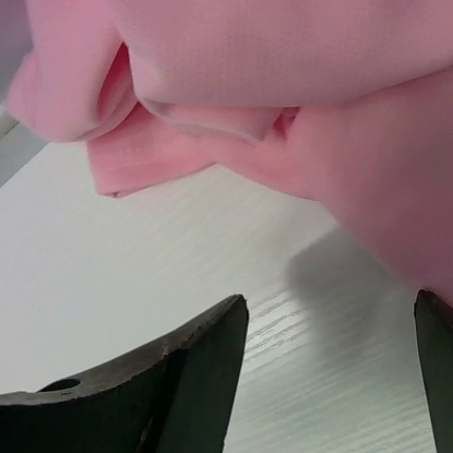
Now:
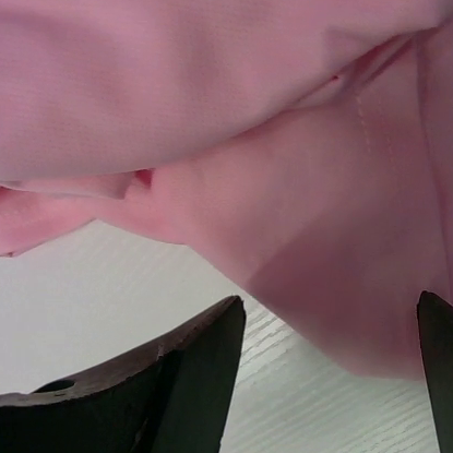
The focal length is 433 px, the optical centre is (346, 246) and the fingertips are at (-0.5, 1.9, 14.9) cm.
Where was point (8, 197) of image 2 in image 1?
[124, 134]
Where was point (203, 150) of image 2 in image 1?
[361, 97]
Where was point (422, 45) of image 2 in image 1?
out of view
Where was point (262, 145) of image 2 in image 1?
[420, 99]
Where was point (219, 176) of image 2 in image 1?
[367, 128]
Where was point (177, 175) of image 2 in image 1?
[320, 123]
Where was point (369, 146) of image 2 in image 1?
out of view
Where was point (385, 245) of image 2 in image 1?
out of view
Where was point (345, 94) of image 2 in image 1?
out of view
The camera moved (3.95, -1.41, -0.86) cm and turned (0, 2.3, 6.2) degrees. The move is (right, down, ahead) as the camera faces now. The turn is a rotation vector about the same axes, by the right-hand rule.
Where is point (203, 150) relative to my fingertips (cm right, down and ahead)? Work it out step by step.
Match in image 1: (361, 97)
Lens distortion: small
Corrected for the turn = (361, 97) rotated by (0, -2.3, -6.2) degrees = (327, 97)
Parallax in x = 327 - 203 = 124 px
Pixels from centre = 327 - 346 = -19 px
Depth = (focal length * move right - pixels from centre * move ahead) / parallax = (433 * 3.95 - (-19) * (-0.86)) / 124 = (1710.35 - 16.34) / 124 = 1694.01 / 124 = 13.7 cm
Right of the camera = (x - centre x) * depth / focal length = (203 - 346) * 13.7 / 433 = -4.5 cm
Down from the camera = (y - centre y) * depth / focal length = (150 - 246) * 13.7 / 433 = -3.0 cm
From the fingertips = (right, down, depth) - fingertips = (-4.5, -3.0, 13.7) - (-0.5, 1.9, 14.9) = (-4.0, -4.9, -1.2) cm
Would the fingertips close on that exact spot? no
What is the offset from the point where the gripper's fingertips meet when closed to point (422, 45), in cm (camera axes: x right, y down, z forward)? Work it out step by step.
Match in image 1: out of view, so can't triangulate
Estimated depth: about 13.4 cm
Right of the camera = (x - centre x) * depth / focal length = (422 - 346) * 13.4 / 433 = 2.4 cm
Down from the camera = (y - centre y) * depth / focal length = (45 - 246) * 13.4 / 433 = -6.2 cm
From the fingertips = (right, down, depth) - fingertips = (2.4, -6.2, 13.4) - (-0.5, 1.9, 14.9) = (2.9, -8.1, -1.5) cm
Would the fingertips close on that exact spot? no
